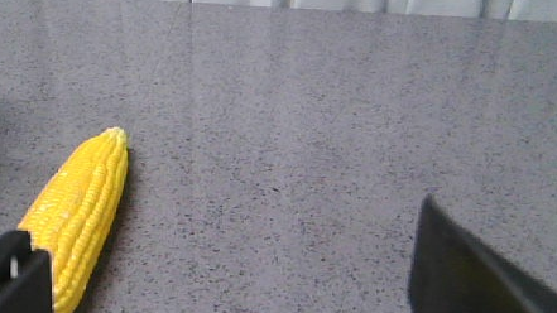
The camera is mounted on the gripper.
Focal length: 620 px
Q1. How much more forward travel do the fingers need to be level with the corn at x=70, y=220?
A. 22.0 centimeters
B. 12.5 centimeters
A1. A

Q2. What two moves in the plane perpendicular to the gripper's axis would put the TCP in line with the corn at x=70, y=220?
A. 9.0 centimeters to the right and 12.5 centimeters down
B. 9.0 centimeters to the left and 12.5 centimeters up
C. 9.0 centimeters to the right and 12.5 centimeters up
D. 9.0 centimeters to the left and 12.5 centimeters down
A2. D

